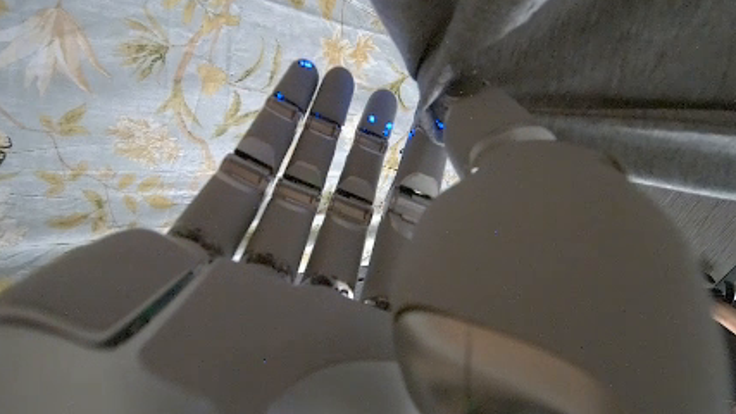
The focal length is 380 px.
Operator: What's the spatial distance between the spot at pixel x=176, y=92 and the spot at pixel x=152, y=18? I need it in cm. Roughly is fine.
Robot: About 9 cm apart.
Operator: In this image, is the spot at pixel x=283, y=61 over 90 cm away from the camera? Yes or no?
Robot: No
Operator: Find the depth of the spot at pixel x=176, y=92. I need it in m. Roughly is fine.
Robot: It's 0.52 m away.
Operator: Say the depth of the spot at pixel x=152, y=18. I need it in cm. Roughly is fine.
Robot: Roughly 46 cm from the viewpoint.
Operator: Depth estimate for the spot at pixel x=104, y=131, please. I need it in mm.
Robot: Roughly 506 mm from the viewpoint.
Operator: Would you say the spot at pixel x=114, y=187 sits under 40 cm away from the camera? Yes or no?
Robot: No
